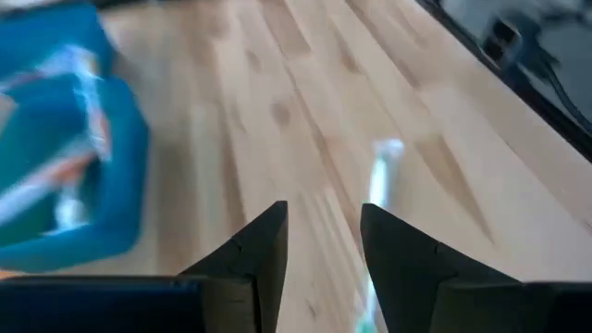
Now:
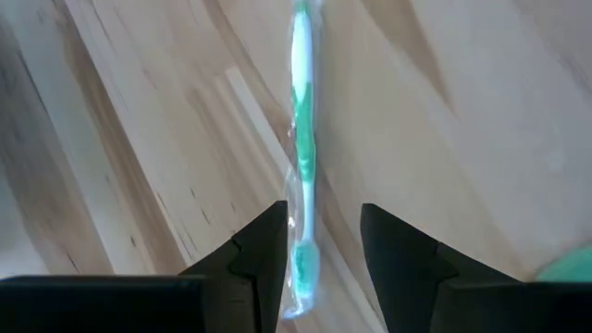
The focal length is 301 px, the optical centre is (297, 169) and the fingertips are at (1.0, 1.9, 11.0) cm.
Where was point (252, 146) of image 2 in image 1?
[334, 242]
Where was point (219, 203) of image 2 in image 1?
[304, 282]
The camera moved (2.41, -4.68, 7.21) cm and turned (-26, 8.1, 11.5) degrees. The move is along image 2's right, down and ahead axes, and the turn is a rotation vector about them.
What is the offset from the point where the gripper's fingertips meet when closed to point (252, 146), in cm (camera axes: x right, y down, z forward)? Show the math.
Same point in image 1: (334, 242)
Lens distortion: small
With the camera's turn undone = (334, 242) rotated by (26, -8.1, -11.5) degrees = (291, 99)
Shift in y = 99 - 146 = -47 px
Pixels from centre = 99 - 169 = -70 px
Depth = (focal length * move down - pixels from centre * move ahead) / shift = (301 * (-4.68) - (-70) * 7.21) / (-47) = (-1408.68 - (-504.7)) / (-47) = -903.98 / (-47) = 19.2 cm
Right of the camera = (x - centre x) * depth / focal length = (252 - 297) * 19.2 / 301 = -2.9 cm
Down from the camera = (y - centre y) * depth / focal length = (146 - 169) * 19.2 / 301 = -1.5 cm
Offset = (right, down, depth) - fingertips = (-2.9, -1.5, 19.2) - (1.0, 1.9, 11.0) = (-3.9, -3.4, 8.2) cm
Between the fingers? no
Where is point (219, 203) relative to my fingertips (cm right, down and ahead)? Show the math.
Same point in image 1: (304, 282)
Lens distortion: small
With the camera's turn undone = (304, 282) rotated by (26, -8.1, -11.5) degrees = (269, 142)
Shift in y = 142 - 203 = -61 px
Pixels from centre = 142 - 169 = -27 px
Depth = (focal length * move down - pixels from centre * move ahead) / shift = (301 * (-4.68) - (-27) * 7.21) / (-61) = (-1408.68 - (-194.67)) / (-61) = -1214.01 / (-61) = 19.9 cm
Right of the camera = (x - centre x) * depth / focal length = (219 - 297) * 19.9 / 301 = -5.2 cm
Down from the camera = (y - centre y) * depth / focal length = (203 - 169) * 19.9 / 301 = 2.2 cm
Offset = (right, down, depth) - fingertips = (-5.2, 2.2, 19.9) - (1.0, 1.9, 11.0) = (-6.2, 0.3, 8.9) cm
Between the fingers? no
